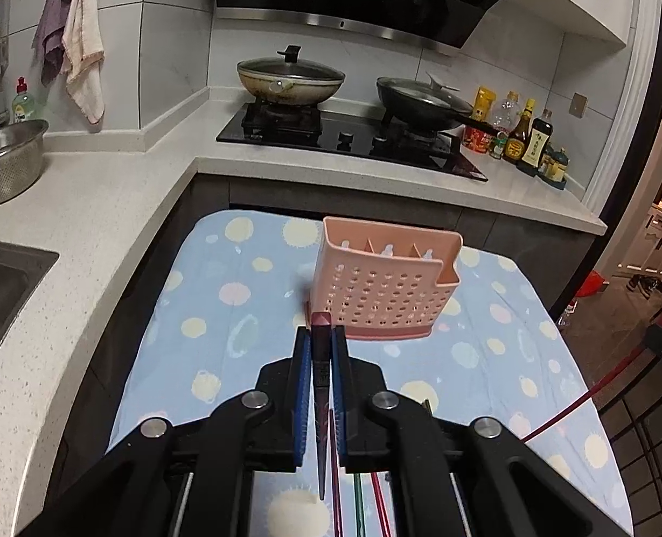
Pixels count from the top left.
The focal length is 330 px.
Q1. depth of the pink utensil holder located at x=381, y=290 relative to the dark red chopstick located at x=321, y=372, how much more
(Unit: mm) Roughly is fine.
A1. Approx. 276 mm.

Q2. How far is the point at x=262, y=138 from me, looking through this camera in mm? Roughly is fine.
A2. Approx. 787 mm.

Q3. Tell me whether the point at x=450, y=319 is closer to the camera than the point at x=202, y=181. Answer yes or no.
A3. Yes.

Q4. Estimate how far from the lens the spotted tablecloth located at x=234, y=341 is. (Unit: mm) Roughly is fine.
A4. Approx. 394 mm.

